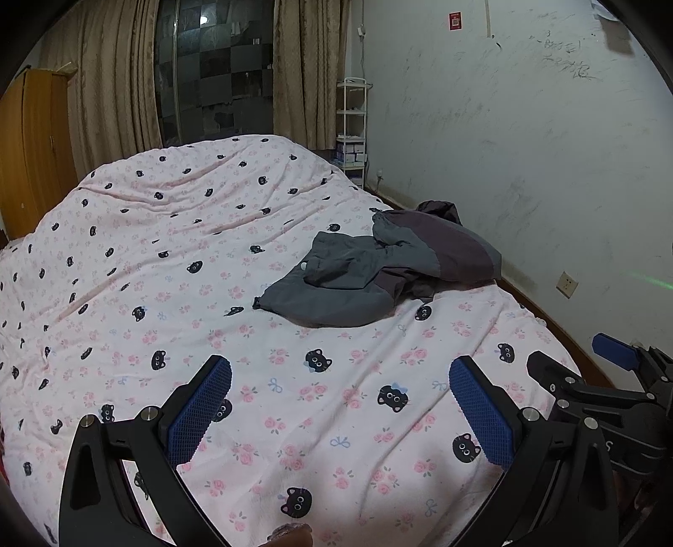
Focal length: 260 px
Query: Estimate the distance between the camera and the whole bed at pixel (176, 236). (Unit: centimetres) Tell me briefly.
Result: Looks like 54.8 centimetres.
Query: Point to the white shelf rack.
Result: (352, 122)
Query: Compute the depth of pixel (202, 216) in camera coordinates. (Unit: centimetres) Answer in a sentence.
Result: It's 64.9 centimetres away.
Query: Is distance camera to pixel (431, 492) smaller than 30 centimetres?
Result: yes
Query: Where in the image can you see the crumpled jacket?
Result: (379, 268)
